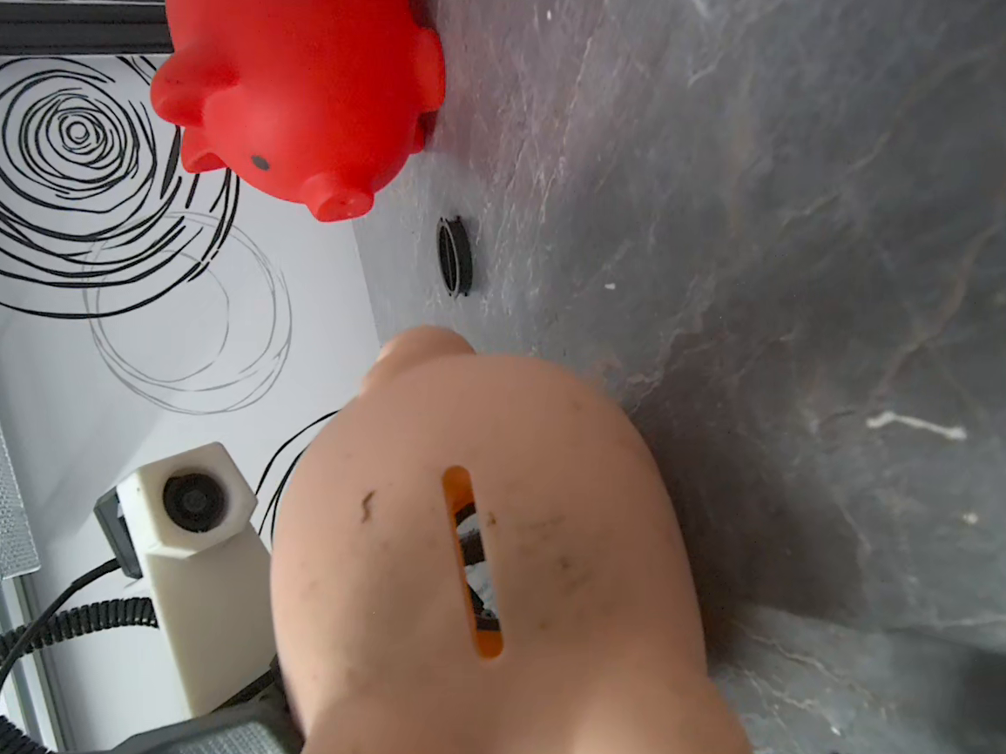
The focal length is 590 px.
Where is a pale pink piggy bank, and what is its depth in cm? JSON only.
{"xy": [540, 730], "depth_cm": 9.9}
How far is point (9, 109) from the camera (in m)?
0.58
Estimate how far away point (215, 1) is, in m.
0.21
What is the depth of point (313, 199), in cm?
25.9
